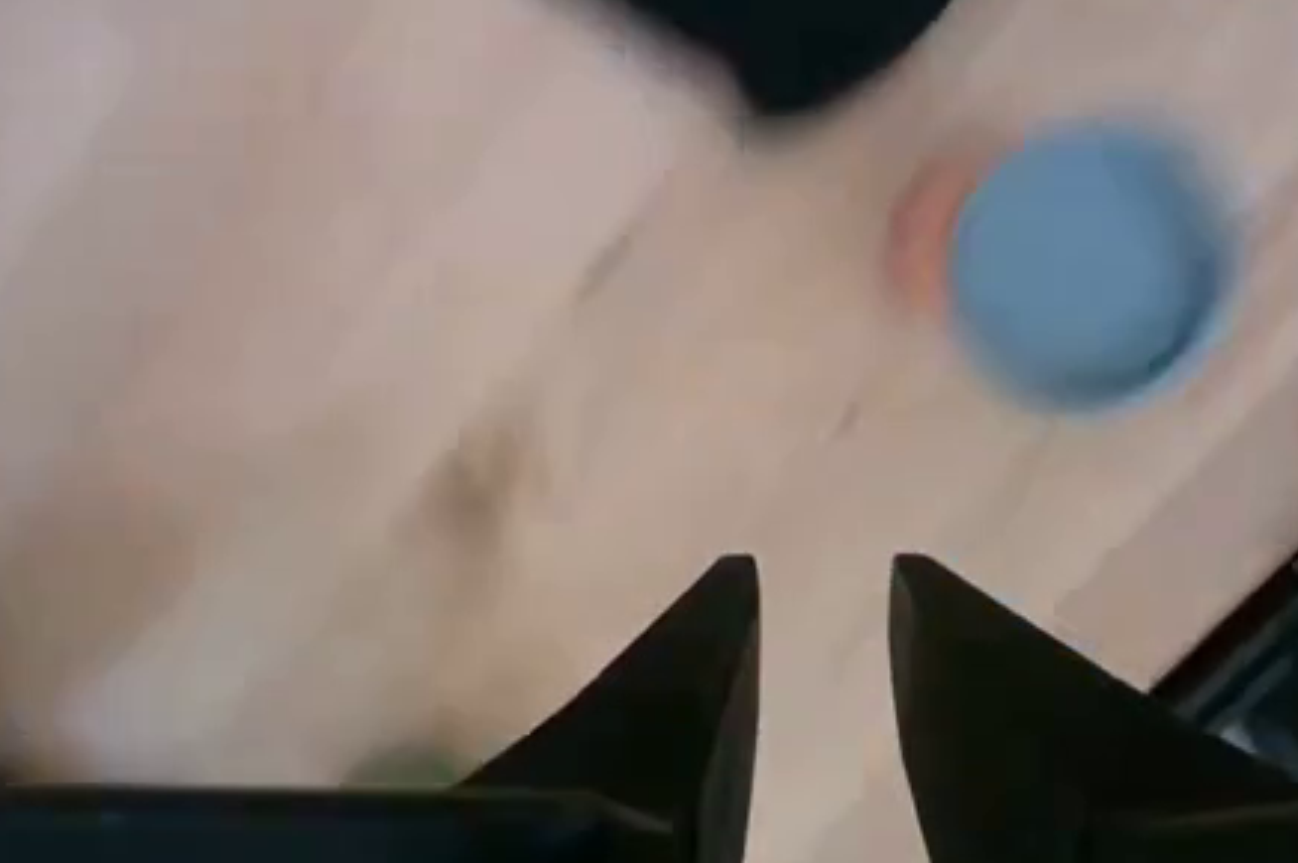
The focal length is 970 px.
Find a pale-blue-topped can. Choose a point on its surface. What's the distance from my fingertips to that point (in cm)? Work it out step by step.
Where the fingertips would meet: pixel (818, 592), depth ≈ 11.0 cm
Pale-blue-topped can: pixel (1085, 260), depth ≈ 21.2 cm
Forward = object depth − fingertip depth = 21.2 − 11.0 = 10.2 cm
Right of the fingertips ≈ 6.8 cm
Down from the fingertips ≈ -5.5 cm
Distance = √(forward² + right² + down²) = √(10.2² + 6.8² + (-5.5)²) = 13.4 cm
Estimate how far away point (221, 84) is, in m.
0.28
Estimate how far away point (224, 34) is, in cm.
27.5
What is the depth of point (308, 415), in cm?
30.5
